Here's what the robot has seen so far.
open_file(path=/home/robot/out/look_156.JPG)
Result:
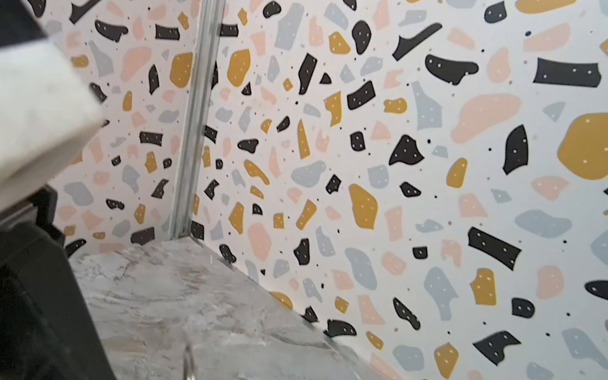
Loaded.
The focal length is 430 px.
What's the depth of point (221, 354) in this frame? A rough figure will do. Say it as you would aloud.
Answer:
fifty-four centimetres
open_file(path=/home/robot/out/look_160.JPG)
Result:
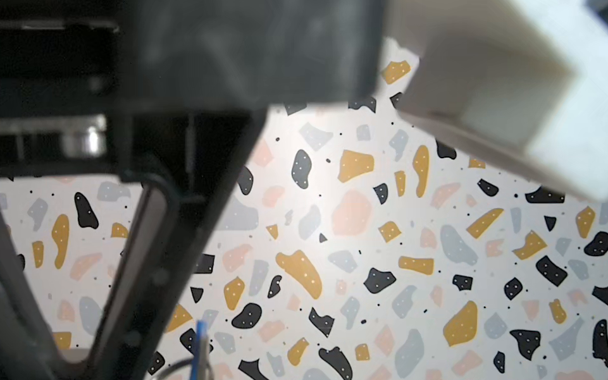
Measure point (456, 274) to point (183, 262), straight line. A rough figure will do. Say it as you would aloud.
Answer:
sixty-five centimetres
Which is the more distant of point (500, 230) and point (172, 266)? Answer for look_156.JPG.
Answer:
point (172, 266)
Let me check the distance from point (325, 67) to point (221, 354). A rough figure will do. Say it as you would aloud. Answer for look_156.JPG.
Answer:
forty-one centimetres
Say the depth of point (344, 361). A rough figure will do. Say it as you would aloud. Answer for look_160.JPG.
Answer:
sixty-two centimetres
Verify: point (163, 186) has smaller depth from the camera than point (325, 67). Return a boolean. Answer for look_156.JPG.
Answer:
false
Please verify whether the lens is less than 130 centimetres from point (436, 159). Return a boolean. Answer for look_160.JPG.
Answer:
true
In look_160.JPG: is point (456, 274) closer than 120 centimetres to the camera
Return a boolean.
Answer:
true
